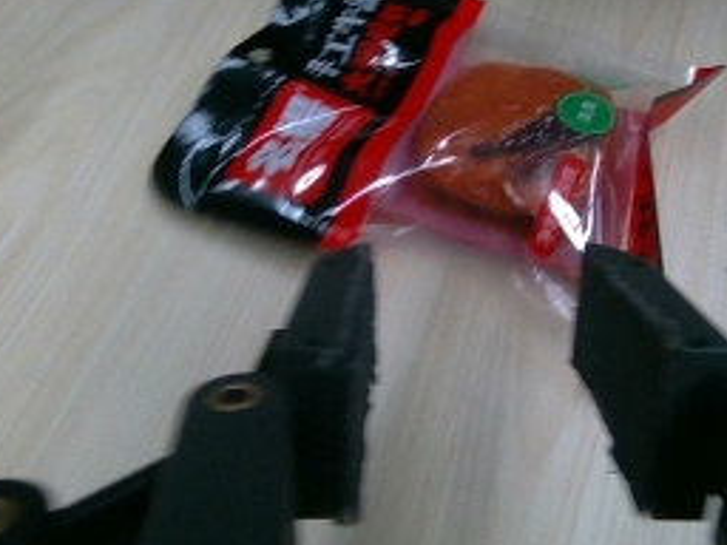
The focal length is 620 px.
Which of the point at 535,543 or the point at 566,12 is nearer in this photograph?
the point at 535,543

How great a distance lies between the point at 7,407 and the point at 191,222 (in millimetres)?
66

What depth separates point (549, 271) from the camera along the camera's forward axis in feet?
0.569

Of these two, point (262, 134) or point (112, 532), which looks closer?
point (112, 532)

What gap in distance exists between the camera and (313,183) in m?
0.179

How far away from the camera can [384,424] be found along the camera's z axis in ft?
0.519

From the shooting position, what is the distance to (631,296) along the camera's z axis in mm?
81

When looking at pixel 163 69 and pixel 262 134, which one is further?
pixel 163 69

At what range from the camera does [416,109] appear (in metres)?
0.187

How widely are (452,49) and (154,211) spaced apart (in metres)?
0.108

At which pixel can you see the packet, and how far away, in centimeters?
[418, 114], 18.6 centimeters

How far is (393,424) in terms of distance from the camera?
0.158m

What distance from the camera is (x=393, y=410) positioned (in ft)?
0.525

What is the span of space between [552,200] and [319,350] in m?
0.112

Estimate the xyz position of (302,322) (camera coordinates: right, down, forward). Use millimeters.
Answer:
(-8, 6, 81)

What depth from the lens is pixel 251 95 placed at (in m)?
0.195

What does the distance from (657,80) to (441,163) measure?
3.96 inches

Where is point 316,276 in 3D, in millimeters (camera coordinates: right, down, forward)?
(-7, 1, 95)
